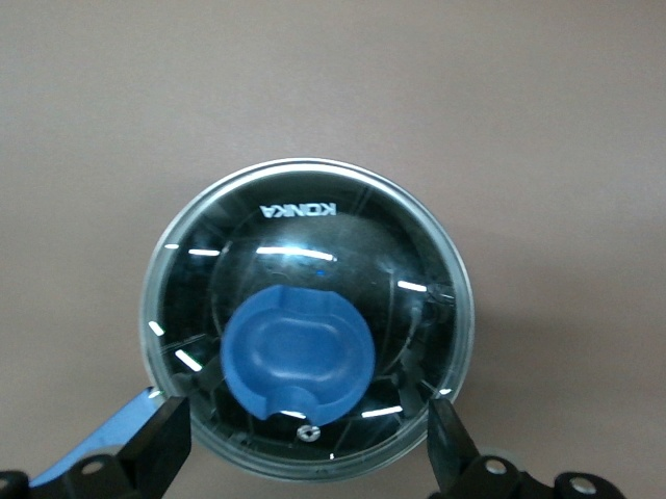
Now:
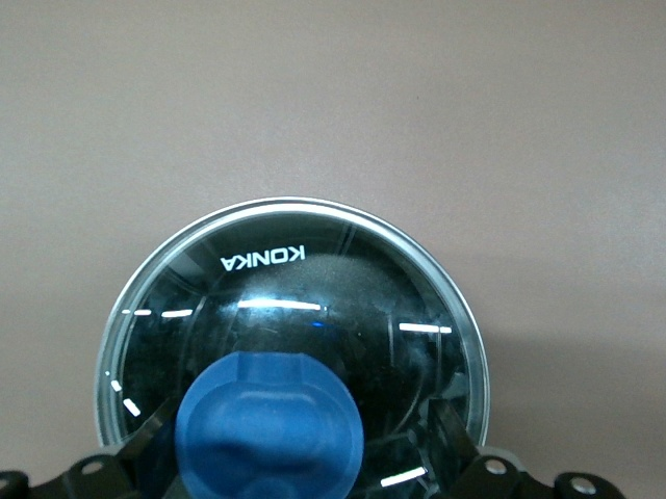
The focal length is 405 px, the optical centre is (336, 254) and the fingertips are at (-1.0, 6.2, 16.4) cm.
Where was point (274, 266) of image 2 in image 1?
[308, 218]
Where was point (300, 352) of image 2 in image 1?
[330, 291]
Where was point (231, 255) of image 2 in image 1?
[270, 204]
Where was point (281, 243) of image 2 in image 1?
[314, 199]
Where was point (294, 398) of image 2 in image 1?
[319, 327]
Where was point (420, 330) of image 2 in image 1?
[423, 286]
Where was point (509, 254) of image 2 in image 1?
[503, 232]
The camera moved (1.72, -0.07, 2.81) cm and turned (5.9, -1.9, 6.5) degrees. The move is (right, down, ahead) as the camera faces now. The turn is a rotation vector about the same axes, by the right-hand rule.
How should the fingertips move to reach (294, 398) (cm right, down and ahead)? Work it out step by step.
In image 1: (319, 327)
Lens distortion: small
Without the rotation = (319, 327) rotated by (-5.9, 1.9, -6.5) degrees = (343, 372)
Parallax in x = 343 - 294 = 49 px
Pixels from centre = 343 - 336 = 7 px
Depth = (focal length · move right - pixels from centre · move ahead) / parallax = (405 · 1.72 - 7 · 2.81) / 49 = (696.6 - 19.67) / 49 = 676.93 / 49 = 13.8 cm
Right of the camera = (x - centre x) · depth / focal length = (294 - 336) · 13.8 / 405 = -1.4 cm
Down from the camera = (y - centre y) · depth / focal length = (398 - 254) · 13.8 / 405 = 4.9 cm
Offset = (right, down, depth) - fingertips = (-1.4, 4.9, 13.8) - (-1.0, 6.2, 16.4) = (-0.4, -1.3, -2.6) cm
Between the fingers? maybe
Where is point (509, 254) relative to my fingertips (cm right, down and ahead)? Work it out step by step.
In image 1: (503, 232)
Lens distortion: small
Without the rotation = (503, 232) rotated by (-5.9, 1.9, -6.5) degrees = (517, 254)
Parallax in x = 517 - 509 = 8 px, too small to triangulate
Depth by eye ≈ 25.5 cm
Right of the camera = (x - centre x) · depth / focal length = (509 - 336) · 25.5 / 405 = 10.9 cm
Down from the camera = (y - centre y) · depth / focal length = (254 - 254) · 25.5 / 405 = 0.0 cm
Offset = (right, down, depth) - fingertips = (10.9, 0.0, 25.5) - (-1.0, 6.2, 16.4) = (11.9, -6.2, 9.1) cm
Between the fingers? no
